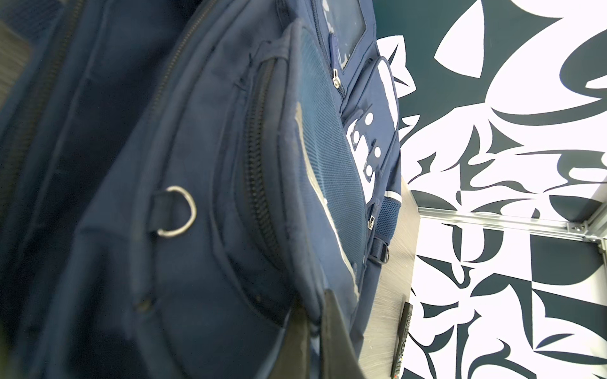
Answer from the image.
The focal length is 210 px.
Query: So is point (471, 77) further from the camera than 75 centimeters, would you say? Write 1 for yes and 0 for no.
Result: 0
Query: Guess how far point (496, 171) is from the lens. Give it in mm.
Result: Estimated at 524 millimeters.
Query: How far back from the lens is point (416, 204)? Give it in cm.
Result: Maybe 79.6 centimeters.
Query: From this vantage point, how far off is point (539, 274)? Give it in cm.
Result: It's roughly 59.4 centimeters from the lens.
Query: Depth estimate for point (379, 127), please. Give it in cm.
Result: Its depth is about 26.3 centimeters.
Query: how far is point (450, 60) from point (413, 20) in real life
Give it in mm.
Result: Roughly 91 millimeters in a straight line.
